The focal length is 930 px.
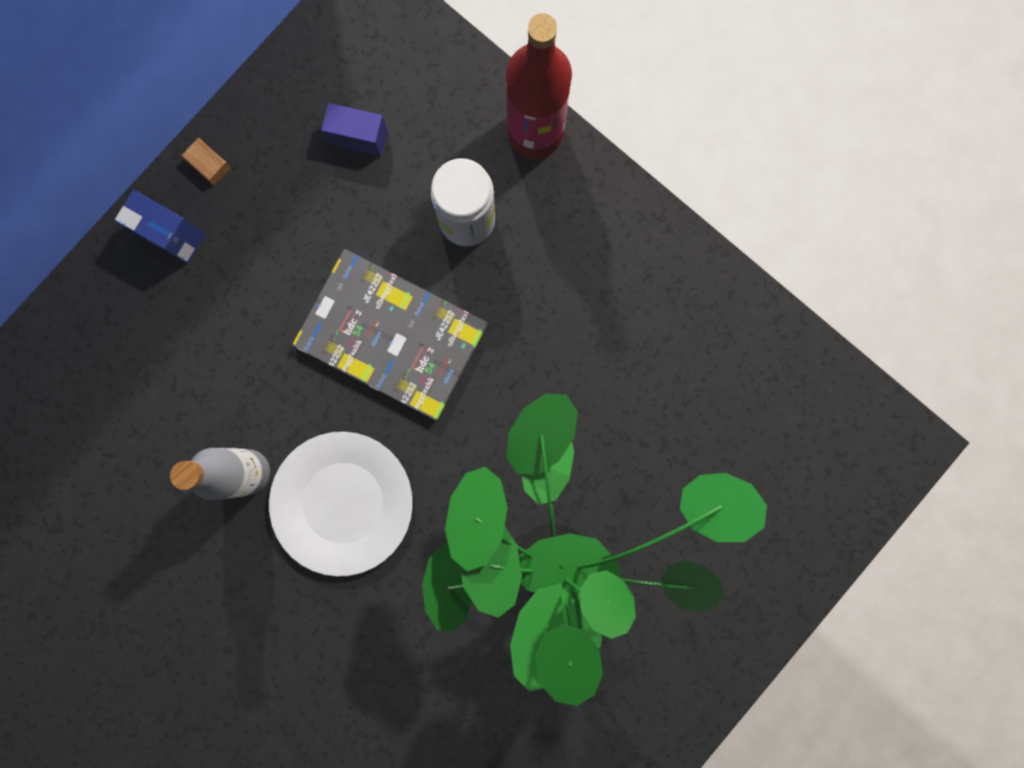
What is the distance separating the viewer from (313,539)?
3.914 ft

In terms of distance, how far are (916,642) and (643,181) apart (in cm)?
126.3

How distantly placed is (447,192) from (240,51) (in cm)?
54.8

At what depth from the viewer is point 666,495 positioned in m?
1.21

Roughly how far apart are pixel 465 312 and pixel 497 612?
416 mm

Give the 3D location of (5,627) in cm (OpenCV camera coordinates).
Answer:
(-65.1, 31.3, 119.1)

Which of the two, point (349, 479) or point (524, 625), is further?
point (349, 479)

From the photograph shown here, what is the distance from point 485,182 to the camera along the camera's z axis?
108.7 centimetres

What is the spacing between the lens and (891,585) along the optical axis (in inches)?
76.62

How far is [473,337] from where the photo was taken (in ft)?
3.93

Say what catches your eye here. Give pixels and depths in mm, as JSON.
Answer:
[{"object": "bottle", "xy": [222, 473], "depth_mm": 1042}, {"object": "box", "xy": [160, 226], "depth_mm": 1146}]

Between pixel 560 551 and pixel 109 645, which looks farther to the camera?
pixel 109 645

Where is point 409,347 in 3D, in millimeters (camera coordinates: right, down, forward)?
(-133, -47, 1198)

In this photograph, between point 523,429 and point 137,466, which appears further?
point 137,466

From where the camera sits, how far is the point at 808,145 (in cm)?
202.3

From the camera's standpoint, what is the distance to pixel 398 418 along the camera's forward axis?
121.3 cm

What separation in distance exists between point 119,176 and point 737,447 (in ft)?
3.21

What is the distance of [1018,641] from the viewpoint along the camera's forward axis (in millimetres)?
1937
